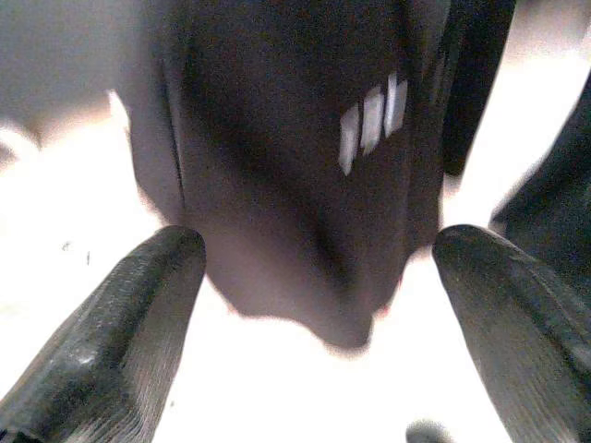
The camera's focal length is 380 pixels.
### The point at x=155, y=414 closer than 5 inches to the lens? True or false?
true

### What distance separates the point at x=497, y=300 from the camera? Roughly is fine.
3 inches

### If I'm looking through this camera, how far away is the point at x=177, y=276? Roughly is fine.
3 inches

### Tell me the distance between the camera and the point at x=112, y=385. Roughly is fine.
2 inches

